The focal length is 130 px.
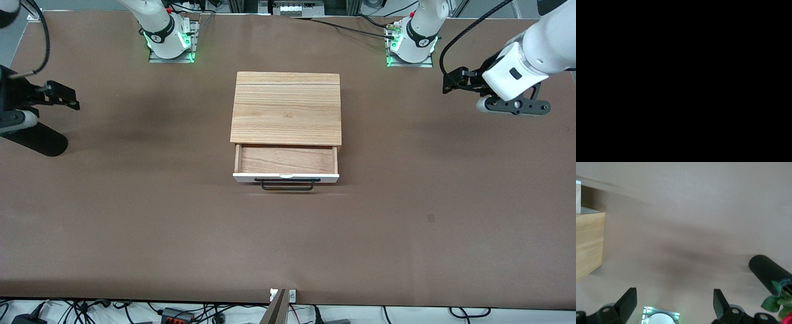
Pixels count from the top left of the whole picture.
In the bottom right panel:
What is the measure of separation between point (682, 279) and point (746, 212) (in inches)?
16.42

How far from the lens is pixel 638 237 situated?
1.929 ft

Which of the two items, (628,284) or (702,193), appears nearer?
(702,193)

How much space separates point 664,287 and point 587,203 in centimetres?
51.1

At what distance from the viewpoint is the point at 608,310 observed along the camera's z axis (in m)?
0.108

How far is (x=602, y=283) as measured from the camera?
0.668m

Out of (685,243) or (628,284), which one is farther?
(628,284)

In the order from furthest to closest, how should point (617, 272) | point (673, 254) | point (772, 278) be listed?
point (617, 272) → point (673, 254) → point (772, 278)

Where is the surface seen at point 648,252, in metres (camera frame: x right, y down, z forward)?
(-0.168, 0.042, 0.608)

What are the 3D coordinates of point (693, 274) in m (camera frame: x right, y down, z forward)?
(0.041, 0.149, 0.634)

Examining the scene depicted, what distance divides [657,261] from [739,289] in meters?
0.433

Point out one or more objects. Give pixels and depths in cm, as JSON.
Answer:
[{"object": "red flower", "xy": [778, 302], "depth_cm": 35.2}]

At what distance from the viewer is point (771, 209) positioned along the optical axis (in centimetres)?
53.1

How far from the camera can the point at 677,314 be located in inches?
28.07

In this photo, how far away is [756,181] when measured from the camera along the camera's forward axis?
50.1 centimetres

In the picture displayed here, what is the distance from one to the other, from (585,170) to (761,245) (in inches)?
31.18

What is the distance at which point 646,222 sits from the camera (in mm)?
565

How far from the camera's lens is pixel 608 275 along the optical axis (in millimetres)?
653
